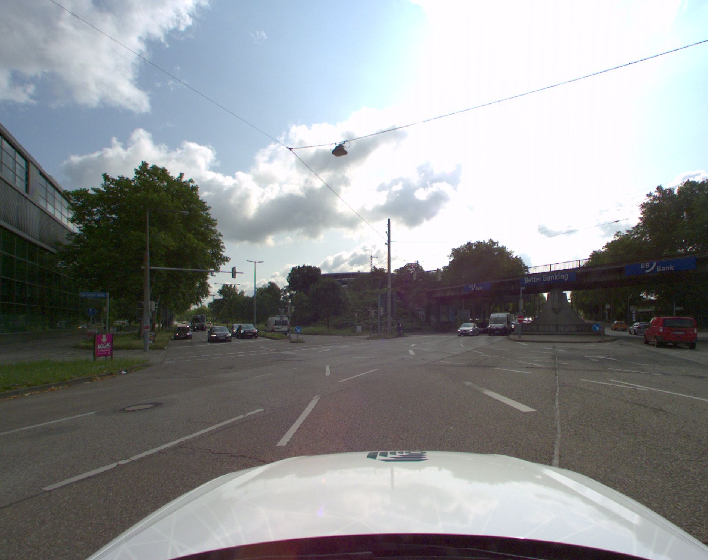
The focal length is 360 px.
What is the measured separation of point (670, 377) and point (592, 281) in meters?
28.0

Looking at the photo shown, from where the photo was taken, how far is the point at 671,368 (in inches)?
451

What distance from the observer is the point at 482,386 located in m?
8.59

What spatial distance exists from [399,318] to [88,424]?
170ft

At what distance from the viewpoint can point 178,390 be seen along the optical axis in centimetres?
1129

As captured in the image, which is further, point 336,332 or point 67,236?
point 336,332

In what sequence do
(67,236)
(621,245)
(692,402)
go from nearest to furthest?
(692,402), (67,236), (621,245)

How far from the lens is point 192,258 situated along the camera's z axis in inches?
1363

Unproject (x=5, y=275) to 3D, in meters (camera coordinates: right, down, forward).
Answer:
(-31.41, -0.19, 36.83)

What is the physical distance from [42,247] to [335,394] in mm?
42643

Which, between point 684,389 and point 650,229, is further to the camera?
point 650,229

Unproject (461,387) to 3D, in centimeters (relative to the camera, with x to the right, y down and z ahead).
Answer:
(264, 260, 843)

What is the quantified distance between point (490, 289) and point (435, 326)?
12.4 metres

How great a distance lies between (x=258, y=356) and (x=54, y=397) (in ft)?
48.3

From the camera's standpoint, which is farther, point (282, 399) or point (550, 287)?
point (550, 287)

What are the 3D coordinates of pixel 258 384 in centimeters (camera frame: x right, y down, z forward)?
(-290, 320, 1129)

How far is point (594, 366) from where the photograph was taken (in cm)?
1208

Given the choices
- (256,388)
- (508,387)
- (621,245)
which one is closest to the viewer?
(508,387)

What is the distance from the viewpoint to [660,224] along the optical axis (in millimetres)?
55793

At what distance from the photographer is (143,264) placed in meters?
31.4

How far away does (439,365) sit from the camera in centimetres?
1427

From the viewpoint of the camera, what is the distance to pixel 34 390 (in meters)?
11.6

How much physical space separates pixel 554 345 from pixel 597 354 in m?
7.13
